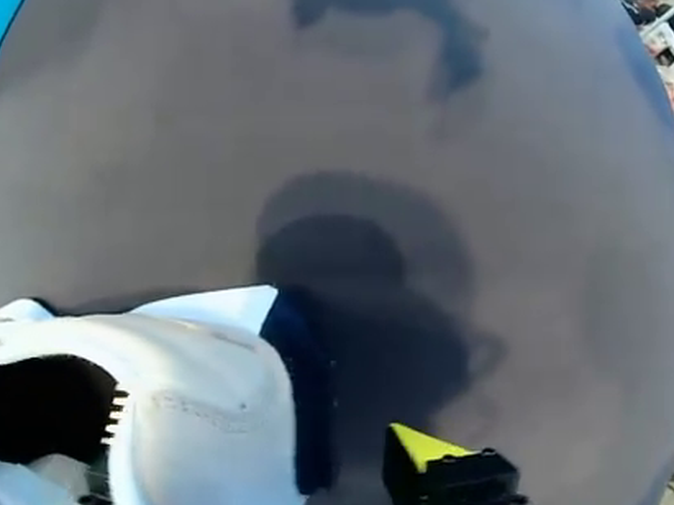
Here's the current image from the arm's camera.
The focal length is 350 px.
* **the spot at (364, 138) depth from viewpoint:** 16.6 cm.
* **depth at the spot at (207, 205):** 15.9 cm.
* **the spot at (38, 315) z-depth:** 13.6 cm.
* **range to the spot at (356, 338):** 15.6 cm.
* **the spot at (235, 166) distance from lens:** 16.2 cm.
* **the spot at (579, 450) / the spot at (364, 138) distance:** 22.8 cm.
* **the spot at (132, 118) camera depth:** 16.3 cm.
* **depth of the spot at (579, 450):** 15.4 cm.
